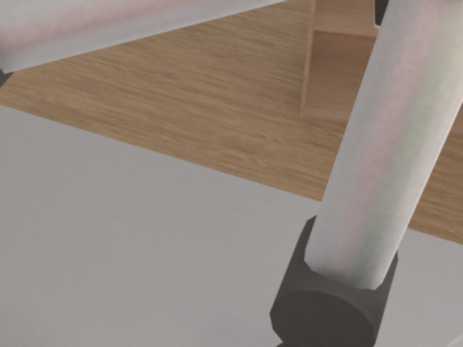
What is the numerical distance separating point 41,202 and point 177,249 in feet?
0.55

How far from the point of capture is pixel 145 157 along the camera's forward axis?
1.10 m

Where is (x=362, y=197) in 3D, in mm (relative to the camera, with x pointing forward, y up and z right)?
(633, -16, 89)

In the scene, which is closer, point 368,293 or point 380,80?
point 380,80

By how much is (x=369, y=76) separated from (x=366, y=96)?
0.01 metres

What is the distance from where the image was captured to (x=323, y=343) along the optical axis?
2.375 ft

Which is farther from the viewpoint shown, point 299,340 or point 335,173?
point 299,340

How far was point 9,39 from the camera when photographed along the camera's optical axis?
63.8 cm

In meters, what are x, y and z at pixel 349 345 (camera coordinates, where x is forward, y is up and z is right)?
(0.716, -0.132, 0.090)

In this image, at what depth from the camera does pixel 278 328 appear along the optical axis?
2.395 ft

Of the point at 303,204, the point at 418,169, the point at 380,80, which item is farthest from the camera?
the point at 303,204

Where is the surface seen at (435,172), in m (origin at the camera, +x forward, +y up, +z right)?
(2.183, 0.003, 0.476)

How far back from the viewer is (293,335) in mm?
730

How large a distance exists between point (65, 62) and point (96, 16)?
74.71 inches

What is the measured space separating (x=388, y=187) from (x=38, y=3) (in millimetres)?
262

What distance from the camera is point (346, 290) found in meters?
0.69

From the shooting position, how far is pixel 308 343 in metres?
0.73

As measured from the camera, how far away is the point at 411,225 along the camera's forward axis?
2052 millimetres

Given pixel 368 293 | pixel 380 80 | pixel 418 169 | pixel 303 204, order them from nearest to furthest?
pixel 380 80
pixel 418 169
pixel 368 293
pixel 303 204

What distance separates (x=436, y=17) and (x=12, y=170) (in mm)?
663

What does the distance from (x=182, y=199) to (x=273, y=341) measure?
21.8 cm

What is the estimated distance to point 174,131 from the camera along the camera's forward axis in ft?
7.42
